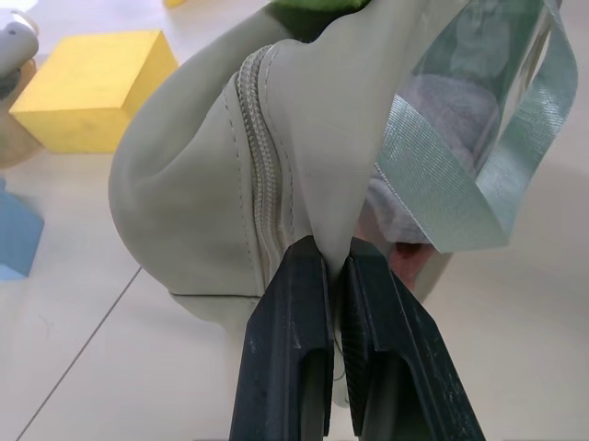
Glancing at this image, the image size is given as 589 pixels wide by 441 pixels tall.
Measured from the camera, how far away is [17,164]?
0.308 m

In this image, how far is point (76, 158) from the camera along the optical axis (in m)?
0.300

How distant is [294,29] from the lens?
10.2cm

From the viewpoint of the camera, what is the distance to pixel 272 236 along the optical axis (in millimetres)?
111

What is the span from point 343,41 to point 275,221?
51mm

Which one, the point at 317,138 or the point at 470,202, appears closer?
the point at 317,138

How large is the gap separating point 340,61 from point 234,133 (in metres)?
0.031

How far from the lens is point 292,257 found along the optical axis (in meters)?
0.078

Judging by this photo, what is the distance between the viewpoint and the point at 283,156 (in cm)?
9.0

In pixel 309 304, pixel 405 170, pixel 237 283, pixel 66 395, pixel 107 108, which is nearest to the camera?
pixel 309 304

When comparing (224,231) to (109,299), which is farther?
(109,299)

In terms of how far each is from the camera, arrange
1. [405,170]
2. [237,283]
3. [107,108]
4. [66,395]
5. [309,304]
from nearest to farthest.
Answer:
1. [309,304]
2. [405,170]
3. [237,283]
4. [66,395]
5. [107,108]

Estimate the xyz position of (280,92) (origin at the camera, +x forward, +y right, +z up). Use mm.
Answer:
(82, -3, 29)

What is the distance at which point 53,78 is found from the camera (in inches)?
11.06

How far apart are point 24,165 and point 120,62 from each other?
12.5cm

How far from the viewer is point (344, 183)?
0.248ft

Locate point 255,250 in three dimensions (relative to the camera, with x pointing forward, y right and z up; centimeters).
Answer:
(11.7, -1.3, -0.9)

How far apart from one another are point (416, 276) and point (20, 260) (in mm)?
257

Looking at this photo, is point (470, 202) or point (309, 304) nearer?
point (309, 304)

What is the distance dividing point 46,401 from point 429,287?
0.227 metres

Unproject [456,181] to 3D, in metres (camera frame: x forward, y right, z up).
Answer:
(0.110, 0.049, 0.012)

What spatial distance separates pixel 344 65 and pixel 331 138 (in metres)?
0.017

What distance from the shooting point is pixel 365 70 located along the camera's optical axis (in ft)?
0.249
